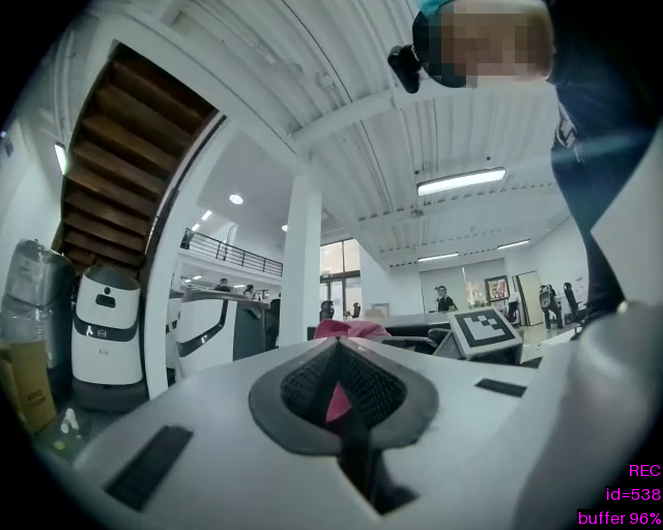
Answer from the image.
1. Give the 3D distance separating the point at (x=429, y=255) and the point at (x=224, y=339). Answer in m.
Roughly 4.9 meters in a straight line.
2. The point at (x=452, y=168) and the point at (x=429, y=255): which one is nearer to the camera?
The point at (x=452, y=168).
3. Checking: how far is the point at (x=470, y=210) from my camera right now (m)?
2.5 meters, roughly.
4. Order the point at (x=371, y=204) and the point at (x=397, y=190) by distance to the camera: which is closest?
Going with the point at (x=397, y=190).
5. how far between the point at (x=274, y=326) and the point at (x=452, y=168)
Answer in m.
It comes to 3.3 meters.
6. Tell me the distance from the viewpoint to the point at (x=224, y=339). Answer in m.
Roughly 0.9 meters.
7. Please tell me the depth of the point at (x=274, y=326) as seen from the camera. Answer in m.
That's 2.0 meters.
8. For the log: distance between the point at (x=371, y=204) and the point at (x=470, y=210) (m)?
About 2.1 meters, straight-line.
